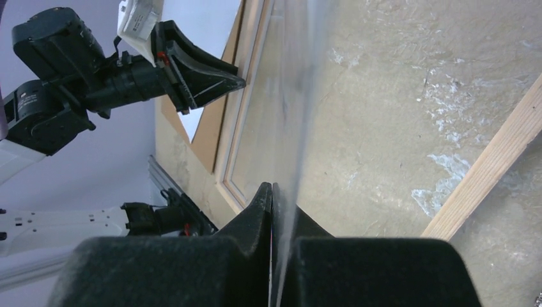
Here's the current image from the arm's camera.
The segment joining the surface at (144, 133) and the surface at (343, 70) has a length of 0.73 m.
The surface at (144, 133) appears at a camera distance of 0.85 m.
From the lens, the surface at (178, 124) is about 0.66 m away.
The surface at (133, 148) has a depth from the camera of 0.84 m.
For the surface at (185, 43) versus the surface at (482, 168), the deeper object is the surface at (185, 43).
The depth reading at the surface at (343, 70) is 0.29 m.
